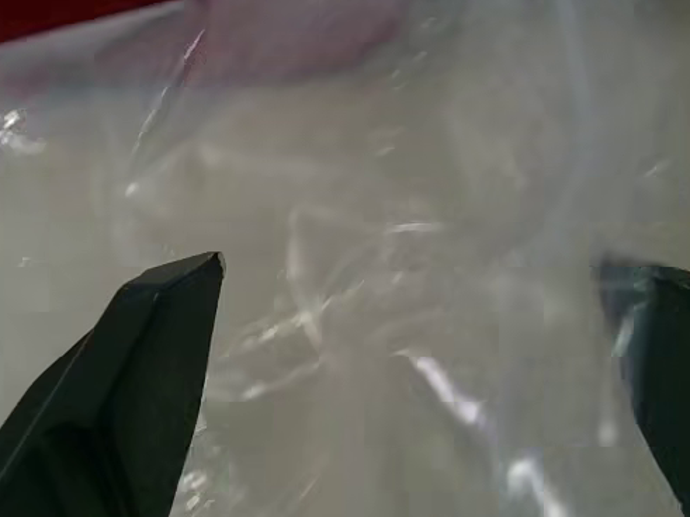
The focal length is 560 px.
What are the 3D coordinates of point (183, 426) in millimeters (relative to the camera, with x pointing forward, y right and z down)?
(82, -24, 25)

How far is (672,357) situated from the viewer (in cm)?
7.9

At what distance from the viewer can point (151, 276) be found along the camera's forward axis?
85 mm

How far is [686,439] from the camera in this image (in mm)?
76

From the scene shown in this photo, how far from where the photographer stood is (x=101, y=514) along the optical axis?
65 millimetres

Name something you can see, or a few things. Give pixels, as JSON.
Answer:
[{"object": "bag", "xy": [394, 229]}]

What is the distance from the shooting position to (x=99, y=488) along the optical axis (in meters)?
0.064

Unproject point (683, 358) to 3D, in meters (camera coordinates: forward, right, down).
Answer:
(0.077, 0.048, 0.014)

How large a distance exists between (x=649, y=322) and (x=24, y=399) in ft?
0.286

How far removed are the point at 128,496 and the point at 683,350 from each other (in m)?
0.076

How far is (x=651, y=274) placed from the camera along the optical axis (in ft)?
0.289

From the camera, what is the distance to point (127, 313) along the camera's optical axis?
0.239ft

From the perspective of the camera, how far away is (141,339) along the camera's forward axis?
0.226 ft
